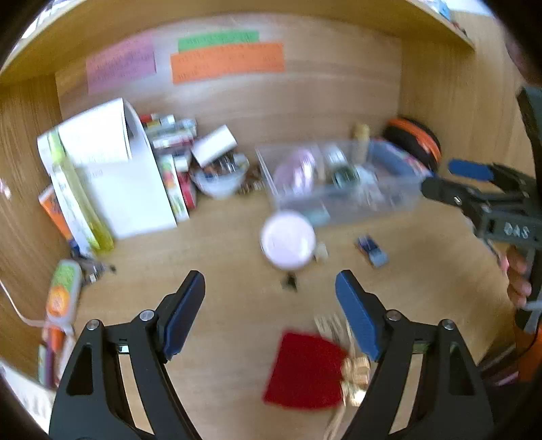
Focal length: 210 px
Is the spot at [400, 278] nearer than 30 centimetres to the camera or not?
Yep
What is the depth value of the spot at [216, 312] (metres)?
0.204 metres
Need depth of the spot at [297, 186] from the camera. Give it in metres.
0.242 metres
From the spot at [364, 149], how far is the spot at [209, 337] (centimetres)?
43.3 centimetres
